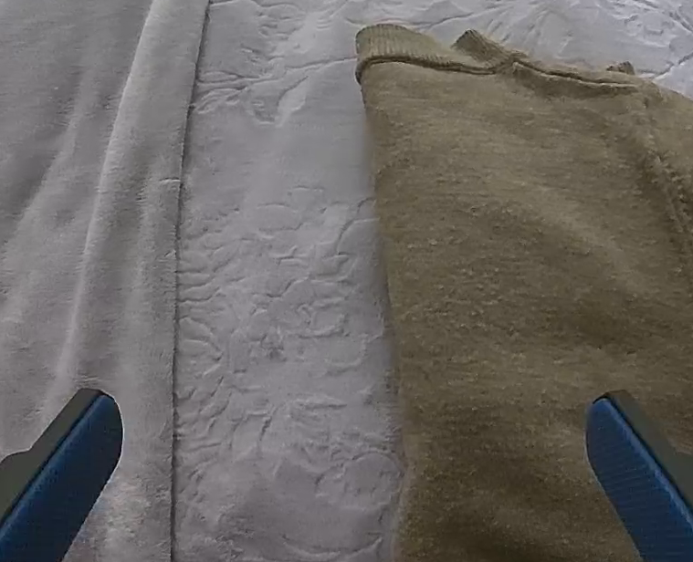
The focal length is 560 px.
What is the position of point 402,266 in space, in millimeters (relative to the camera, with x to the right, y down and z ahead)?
(26, -7, 264)

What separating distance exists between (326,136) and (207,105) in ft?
0.26

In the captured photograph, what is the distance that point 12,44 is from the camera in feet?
1.04

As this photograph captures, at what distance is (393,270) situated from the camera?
0.26m

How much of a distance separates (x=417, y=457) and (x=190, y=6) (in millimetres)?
310

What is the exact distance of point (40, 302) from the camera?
0.977ft

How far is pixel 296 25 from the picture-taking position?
0.34 m

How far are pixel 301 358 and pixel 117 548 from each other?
6.15 inches

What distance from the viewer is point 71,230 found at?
306mm

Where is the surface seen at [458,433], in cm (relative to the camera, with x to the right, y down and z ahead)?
(5.0, 6.9, 24.4)

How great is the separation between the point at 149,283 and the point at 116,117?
110mm

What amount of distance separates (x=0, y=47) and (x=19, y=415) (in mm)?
250

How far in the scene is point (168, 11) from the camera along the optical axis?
1.083 feet

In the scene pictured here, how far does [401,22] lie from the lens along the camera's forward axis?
33.3cm

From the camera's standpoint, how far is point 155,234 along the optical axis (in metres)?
0.30

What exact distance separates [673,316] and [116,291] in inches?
11.67

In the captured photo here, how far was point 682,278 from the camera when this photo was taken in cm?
25.3

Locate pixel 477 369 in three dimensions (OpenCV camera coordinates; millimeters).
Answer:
(60, 41, 251)
